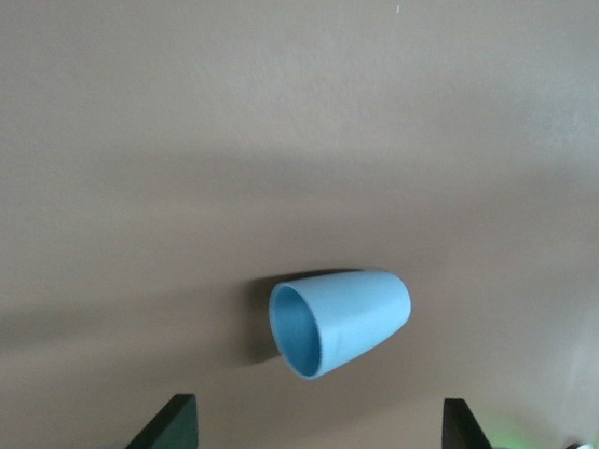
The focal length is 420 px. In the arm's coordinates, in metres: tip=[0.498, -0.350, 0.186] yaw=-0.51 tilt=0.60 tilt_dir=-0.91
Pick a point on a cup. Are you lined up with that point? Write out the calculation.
Cup: at (341, 322)
Going straight down, the gripper lands at: (199, 282)
Offset right in the picture ≈ 0.085 m
Offset up in the picture ≈ -0.028 m
Picture right, in the arm's axes = (cos(yaw), sin(yaw)) = (cos(-0.51), sin(-0.51)) = (0.873, -0.488)
Picture up, in the arm's axes = (-sin(yaw), cos(yaw)) = (0.488, 0.873)
Move = offset right * picture right + offset up * picture up = 0.085 * (0.873, -0.488) + (-0.028) * (0.488, 0.873) = (0.061, -0.066) m
Goal = tip + move = (0.498, -0.350) + (0.061, -0.066) = (0.559, -0.416) m
Distance to move = sqrt(0.061^2 + (-0.066)^2) = 0.090 m
Lined up (within 0.02 m)? 0.090 >= 0.02, so no
